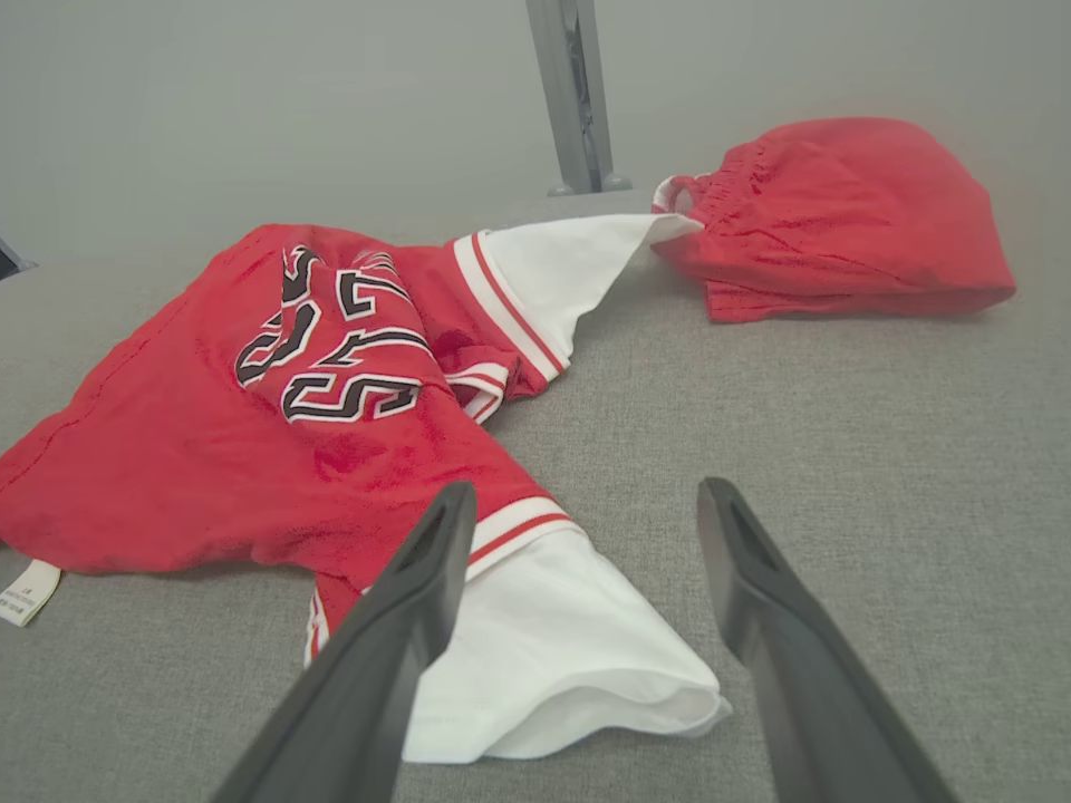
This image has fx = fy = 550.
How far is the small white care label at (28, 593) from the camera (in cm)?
24.1
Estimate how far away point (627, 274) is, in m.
0.33
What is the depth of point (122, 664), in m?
0.23
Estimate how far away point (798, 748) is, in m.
0.06
